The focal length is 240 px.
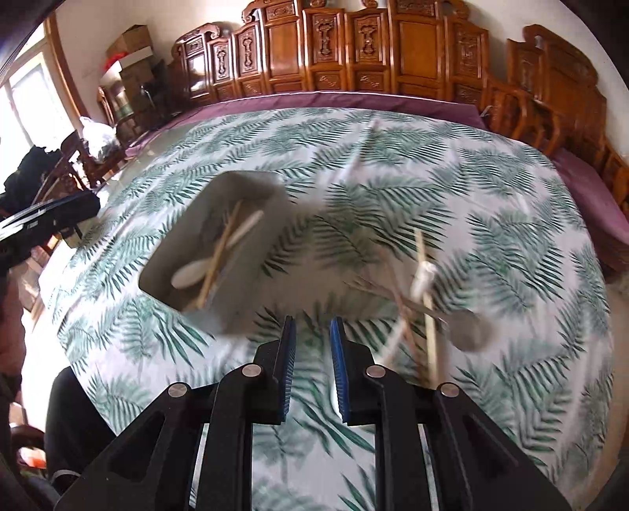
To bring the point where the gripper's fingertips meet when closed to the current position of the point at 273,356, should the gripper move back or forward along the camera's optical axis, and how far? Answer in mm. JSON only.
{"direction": "back", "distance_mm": 39}

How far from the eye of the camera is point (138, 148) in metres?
1.10

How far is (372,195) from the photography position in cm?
32.8

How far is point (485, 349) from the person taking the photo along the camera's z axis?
187mm

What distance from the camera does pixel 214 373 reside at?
0.22 m

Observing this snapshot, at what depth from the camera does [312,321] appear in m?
0.24

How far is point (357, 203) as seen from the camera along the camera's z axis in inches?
12.70

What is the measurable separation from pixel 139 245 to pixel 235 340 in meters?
0.28

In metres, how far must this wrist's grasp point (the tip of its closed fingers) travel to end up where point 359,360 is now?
0.04

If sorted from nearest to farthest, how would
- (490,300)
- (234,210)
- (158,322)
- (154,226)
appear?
(490,300) → (158,322) → (234,210) → (154,226)

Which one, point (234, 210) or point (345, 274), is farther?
point (234, 210)

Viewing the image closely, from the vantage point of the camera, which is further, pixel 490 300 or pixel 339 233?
pixel 339 233

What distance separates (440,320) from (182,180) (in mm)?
528

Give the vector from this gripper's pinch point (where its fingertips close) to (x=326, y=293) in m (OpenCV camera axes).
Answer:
(0.013, -0.008, 0.123)

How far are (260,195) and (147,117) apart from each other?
1736 mm

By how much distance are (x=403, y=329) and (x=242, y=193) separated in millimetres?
291

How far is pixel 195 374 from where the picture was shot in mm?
216

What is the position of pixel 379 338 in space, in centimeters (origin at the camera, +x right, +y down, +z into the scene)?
(6.3, 6.9, 21.6)

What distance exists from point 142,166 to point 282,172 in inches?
21.75

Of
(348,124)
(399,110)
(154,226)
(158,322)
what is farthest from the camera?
(399,110)

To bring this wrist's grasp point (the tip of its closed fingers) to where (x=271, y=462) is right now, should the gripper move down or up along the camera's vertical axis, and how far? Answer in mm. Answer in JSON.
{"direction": "down", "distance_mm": 139}

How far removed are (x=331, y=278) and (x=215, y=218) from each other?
7.91 inches

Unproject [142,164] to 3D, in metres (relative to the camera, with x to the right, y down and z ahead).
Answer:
(-0.557, -0.329, 0.596)

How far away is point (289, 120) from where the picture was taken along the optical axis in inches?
21.22

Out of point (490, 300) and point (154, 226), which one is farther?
point (154, 226)

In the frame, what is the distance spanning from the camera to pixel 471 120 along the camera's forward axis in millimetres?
687

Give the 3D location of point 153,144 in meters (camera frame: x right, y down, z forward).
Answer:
(-0.623, -0.474, 0.707)
